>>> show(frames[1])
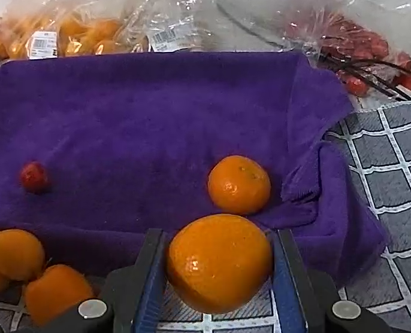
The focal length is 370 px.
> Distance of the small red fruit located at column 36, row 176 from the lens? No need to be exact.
about 271 mm
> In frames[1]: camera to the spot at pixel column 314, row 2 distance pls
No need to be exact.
about 302 mm
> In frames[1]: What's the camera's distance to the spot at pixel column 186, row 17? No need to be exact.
about 345 mm
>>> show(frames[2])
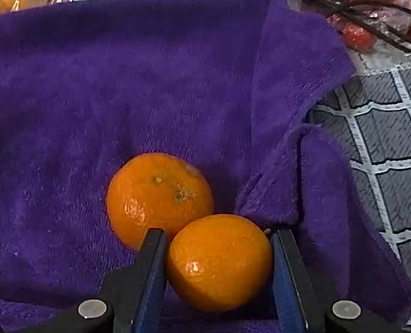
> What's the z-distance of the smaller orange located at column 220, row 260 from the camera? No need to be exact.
about 105 mm
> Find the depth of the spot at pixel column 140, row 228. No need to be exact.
about 135 mm
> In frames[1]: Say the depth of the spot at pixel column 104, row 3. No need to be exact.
about 394 mm
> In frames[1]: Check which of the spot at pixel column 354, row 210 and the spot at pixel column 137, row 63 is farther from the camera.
the spot at pixel column 137, row 63
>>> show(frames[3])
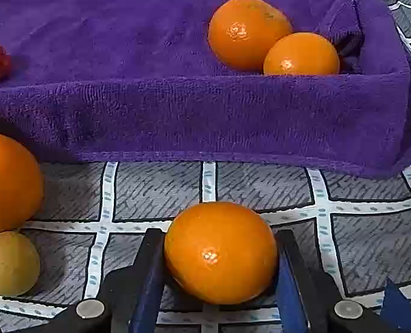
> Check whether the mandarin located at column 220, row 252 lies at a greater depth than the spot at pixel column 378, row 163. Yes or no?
no
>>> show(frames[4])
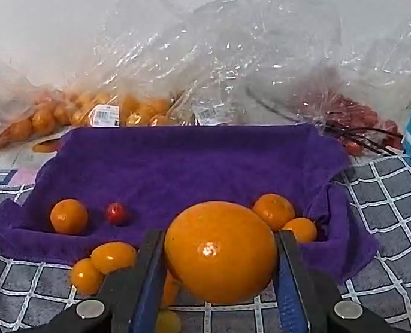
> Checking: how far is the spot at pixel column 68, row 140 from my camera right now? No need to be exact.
about 476 mm
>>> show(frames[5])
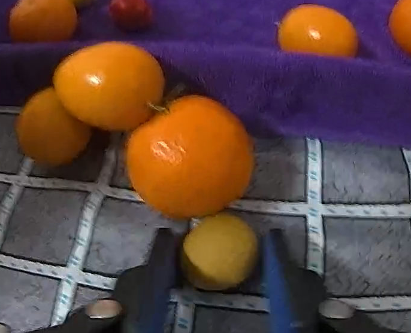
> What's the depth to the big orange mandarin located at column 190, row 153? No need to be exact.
about 110 mm
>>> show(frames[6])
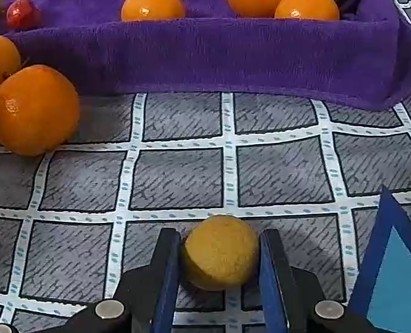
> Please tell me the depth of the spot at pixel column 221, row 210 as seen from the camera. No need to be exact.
about 139 mm
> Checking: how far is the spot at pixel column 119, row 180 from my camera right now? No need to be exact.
about 152 mm
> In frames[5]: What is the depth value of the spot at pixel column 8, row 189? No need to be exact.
about 150 mm
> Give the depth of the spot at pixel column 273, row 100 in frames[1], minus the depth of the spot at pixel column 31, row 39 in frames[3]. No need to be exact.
102 mm
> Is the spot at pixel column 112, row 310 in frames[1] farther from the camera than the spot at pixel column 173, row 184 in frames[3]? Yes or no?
no
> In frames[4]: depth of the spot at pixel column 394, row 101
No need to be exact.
about 503 mm
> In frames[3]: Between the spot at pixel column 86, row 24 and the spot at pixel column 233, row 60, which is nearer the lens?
the spot at pixel column 233, row 60
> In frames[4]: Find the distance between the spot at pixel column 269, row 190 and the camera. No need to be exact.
about 418 mm
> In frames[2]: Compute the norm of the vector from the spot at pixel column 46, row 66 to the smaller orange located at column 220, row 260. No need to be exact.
about 202 mm
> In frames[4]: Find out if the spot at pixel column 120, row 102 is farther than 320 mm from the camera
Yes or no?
yes
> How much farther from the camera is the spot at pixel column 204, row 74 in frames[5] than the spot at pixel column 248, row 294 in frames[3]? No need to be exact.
33 mm
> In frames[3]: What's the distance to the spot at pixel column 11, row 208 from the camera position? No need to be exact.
about 125 mm
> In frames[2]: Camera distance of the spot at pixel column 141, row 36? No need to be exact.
about 235 mm
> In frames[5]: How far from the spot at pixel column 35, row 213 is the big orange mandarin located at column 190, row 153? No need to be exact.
about 78 mm
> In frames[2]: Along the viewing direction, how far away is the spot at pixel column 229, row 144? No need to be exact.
about 183 mm
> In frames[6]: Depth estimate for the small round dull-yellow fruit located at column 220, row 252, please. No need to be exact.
about 106 mm
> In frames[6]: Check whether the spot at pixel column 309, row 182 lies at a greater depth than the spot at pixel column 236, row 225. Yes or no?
yes
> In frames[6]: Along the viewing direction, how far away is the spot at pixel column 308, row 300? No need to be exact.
about 80 mm
